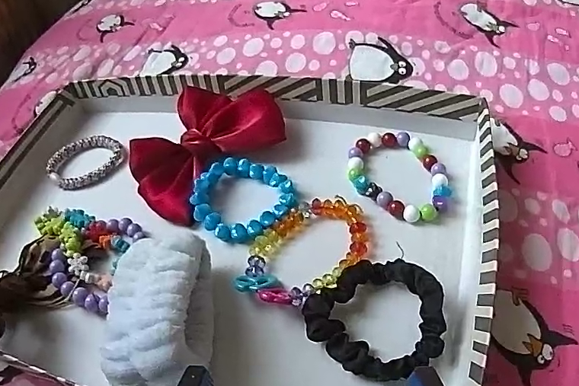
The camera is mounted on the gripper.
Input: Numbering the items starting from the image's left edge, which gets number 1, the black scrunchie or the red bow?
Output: the red bow
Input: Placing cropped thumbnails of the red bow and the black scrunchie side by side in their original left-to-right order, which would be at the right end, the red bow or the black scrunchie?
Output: the black scrunchie
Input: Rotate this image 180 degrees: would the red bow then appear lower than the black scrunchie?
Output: yes
